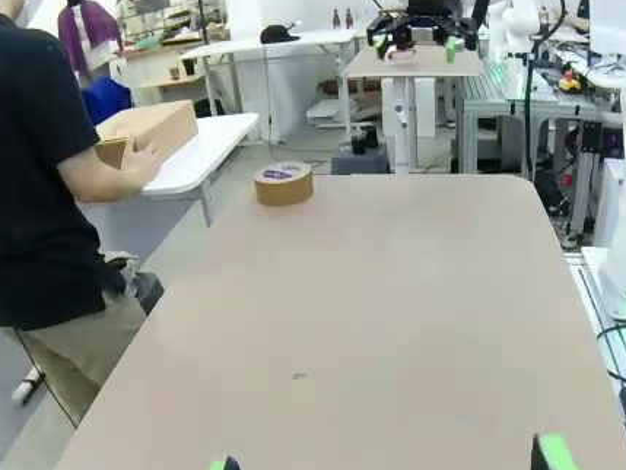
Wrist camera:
Q1. If this photo were cropped to just its left half, would most of the cardboard box at column 151, row 129 survive the crop?
A1. Yes.

Q2. Which way should the camera pan to bring the cardboard box at column 151, row 129 to the middle of the frame: left or right?
A2. Left.

